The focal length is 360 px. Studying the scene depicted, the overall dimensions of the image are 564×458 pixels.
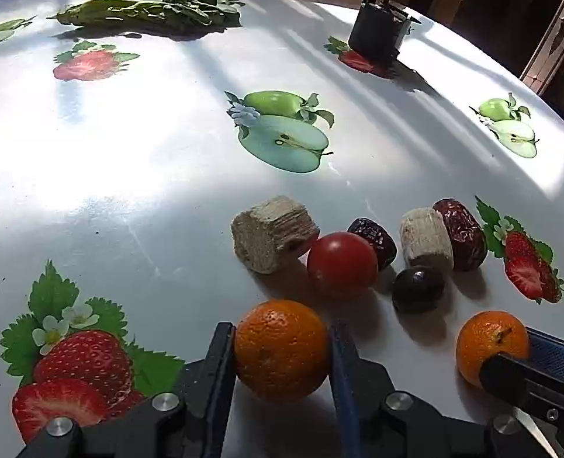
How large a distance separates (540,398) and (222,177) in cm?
18.1

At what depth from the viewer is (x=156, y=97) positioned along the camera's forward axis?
22.5 centimetres

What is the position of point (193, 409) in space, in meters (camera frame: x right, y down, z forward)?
(-0.021, 0.042, 0.075)

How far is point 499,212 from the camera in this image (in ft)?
0.754

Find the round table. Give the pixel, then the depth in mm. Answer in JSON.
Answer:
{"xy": [144, 207], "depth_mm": 167}

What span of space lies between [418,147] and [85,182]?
0.746 ft

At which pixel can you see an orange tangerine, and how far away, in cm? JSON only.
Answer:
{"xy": [280, 349], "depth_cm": 10.3}

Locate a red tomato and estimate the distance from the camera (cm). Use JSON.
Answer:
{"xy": [341, 263], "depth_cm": 14.2}

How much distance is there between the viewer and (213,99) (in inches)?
9.26

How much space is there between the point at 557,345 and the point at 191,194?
195 millimetres

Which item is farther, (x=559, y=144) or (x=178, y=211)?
(x=559, y=144)

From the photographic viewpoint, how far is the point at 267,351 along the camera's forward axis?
103mm

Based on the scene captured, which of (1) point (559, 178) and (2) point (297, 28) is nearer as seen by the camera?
(1) point (559, 178)

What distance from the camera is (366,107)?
10.77 inches

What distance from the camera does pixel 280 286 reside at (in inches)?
6.18

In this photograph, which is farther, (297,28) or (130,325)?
(297,28)

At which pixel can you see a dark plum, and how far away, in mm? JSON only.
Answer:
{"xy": [419, 288], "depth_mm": 152}

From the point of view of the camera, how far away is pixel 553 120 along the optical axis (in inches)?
11.90

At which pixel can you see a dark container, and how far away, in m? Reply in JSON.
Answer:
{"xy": [377, 29], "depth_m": 0.324}

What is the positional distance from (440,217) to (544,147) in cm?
24.6

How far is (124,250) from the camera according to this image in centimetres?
15.0

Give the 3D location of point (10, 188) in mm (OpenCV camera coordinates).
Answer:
(-148, -23, 154)
